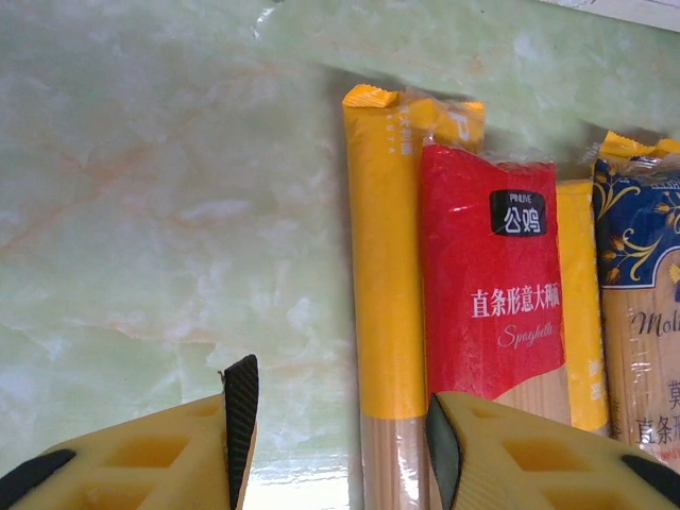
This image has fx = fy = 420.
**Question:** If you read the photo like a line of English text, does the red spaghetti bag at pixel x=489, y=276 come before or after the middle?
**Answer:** after

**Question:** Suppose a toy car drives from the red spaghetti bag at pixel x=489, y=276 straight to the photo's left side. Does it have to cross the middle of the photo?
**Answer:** yes

